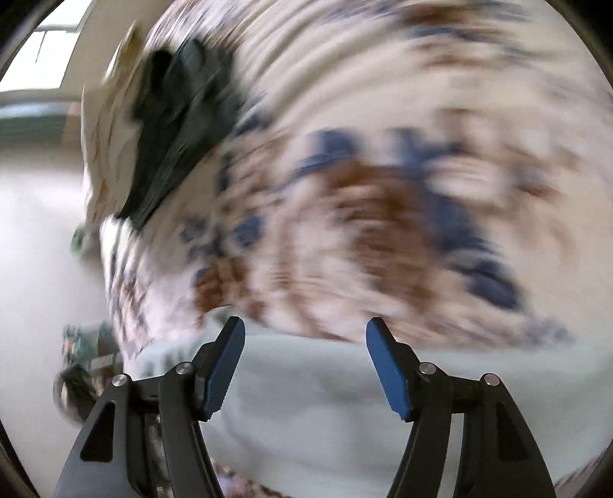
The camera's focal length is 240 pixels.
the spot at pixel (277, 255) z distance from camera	0.207 meters
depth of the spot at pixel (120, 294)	0.436 meters
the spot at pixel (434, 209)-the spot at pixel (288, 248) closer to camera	the spot at pixel (434, 209)
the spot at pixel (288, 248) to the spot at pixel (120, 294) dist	0.503 meters
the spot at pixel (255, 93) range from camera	0.198 meters
